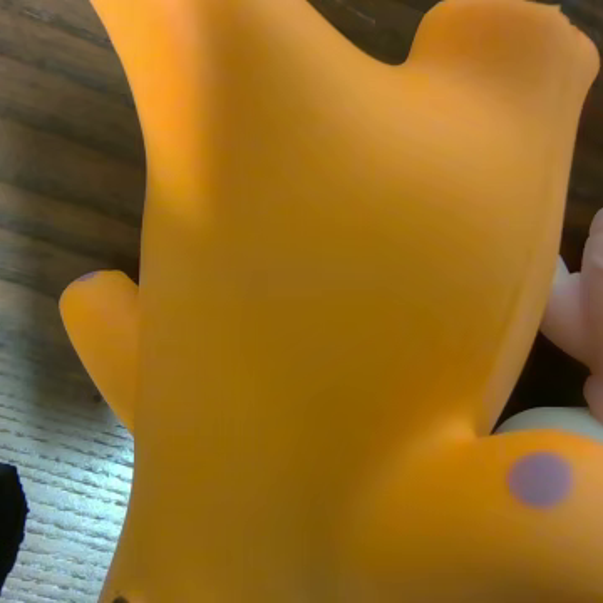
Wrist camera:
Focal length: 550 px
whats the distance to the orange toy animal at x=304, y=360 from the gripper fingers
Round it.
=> Approximately 4 centimetres.
